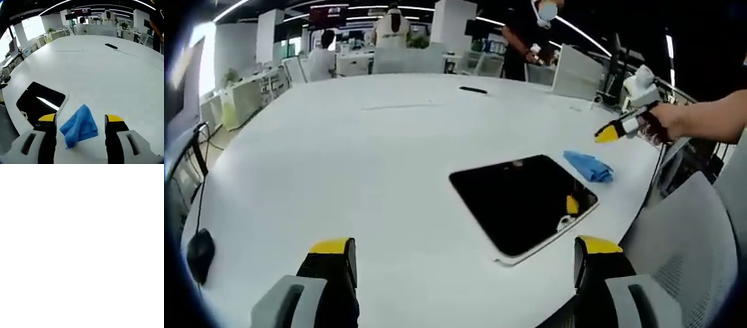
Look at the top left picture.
Question: quick check: the spot at x=38, y=130 or the spot at x=66, y=62 closer to cam?
1. the spot at x=66, y=62
2. the spot at x=38, y=130
Answer: 2.

Question: The spot at x=134, y=70 or the spot at x=28, y=122, which one's closer?
1. the spot at x=134, y=70
2. the spot at x=28, y=122
Answer: 2.

Question: Say how far the spot at x=38, y=130 is from the spot at x=28, y=122.
1. 0.08 m
2. 0.20 m
3. 0.05 m
4. 0.13 m
Answer: 2.

Question: closest to cam between the spot at x=72, y=114 and the spot at x=47, y=67?
1. the spot at x=72, y=114
2. the spot at x=47, y=67
Answer: 1.

Question: Estimate depth: the spot at x=64, y=24.
1. 1.89 m
2. 3.91 m
Answer: 2.

Question: how far is it the spot at x=134, y=70 to the spot at x=66, y=62
1. 0.82 m
2. 0.40 m
Answer: 2.

